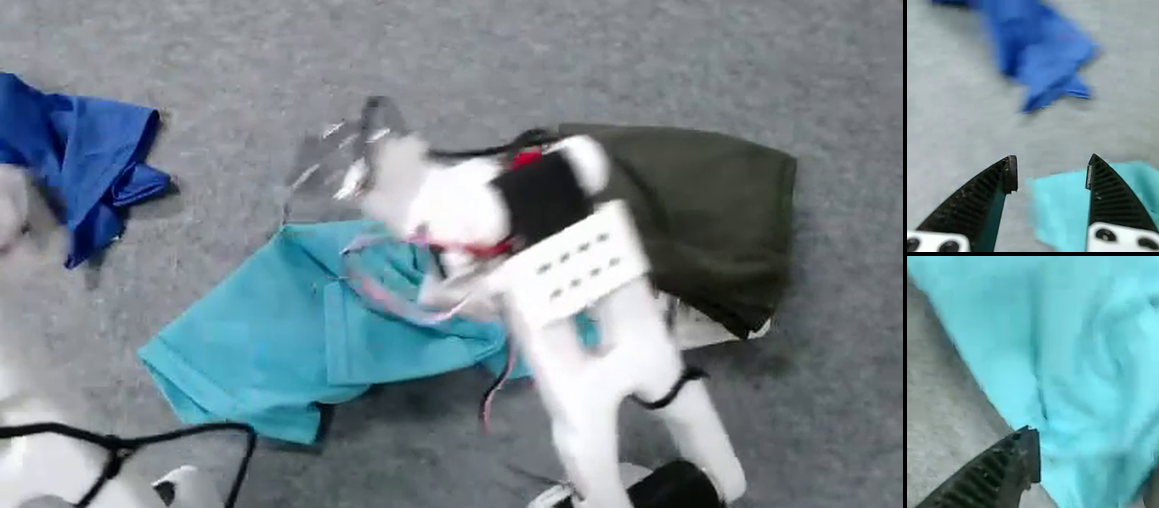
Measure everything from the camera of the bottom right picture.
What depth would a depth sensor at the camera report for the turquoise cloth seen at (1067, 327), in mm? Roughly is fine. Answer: Maybe 247 mm.
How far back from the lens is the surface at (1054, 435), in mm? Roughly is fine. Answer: About 265 mm from the camera.
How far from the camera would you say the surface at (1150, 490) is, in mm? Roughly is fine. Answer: The surface at (1150, 490) sits about 280 mm away.
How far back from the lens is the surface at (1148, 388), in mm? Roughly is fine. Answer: 256 mm.
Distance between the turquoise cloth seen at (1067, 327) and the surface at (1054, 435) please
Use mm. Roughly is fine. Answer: They're about 72 mm apart.
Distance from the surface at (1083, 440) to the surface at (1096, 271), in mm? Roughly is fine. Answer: Looks like 109 mm.
